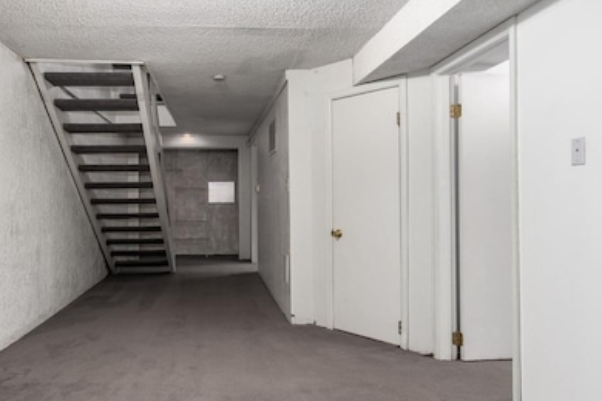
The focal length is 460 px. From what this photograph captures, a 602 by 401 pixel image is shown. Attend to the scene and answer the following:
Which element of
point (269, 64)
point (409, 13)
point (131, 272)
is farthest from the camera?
point (131, 272)

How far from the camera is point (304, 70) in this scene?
3.98m

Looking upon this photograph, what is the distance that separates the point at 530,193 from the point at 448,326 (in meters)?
1.24

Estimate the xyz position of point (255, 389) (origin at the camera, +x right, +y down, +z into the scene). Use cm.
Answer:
(-26, 103, 253)

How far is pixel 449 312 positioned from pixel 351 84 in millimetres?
1830

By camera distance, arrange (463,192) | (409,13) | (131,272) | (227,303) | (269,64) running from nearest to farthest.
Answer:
(409,13)
(463,192)
(269,64)
(227,303)
(131,272)

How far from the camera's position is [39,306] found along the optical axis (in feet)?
11.8

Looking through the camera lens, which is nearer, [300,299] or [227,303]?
[300,299]

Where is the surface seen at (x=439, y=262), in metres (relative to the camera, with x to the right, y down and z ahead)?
(0.89, 0.41, 3.23)

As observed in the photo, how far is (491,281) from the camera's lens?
3205 mm

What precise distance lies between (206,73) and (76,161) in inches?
64.9

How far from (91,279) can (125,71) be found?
2729mm

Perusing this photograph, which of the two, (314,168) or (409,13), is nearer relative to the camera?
(409,13)

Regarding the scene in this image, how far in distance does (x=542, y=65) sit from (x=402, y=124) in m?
1.23

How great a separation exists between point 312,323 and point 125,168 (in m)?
2.39

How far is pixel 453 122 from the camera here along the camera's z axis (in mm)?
3178

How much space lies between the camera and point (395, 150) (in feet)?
11.3

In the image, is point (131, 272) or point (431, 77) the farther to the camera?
point (131, 272)

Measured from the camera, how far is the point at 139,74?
11.9 feet

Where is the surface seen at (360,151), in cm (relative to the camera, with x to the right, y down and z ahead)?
(44, -38, 366)

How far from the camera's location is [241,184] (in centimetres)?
821

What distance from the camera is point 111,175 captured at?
5.74 metres

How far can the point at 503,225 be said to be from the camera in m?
3.20
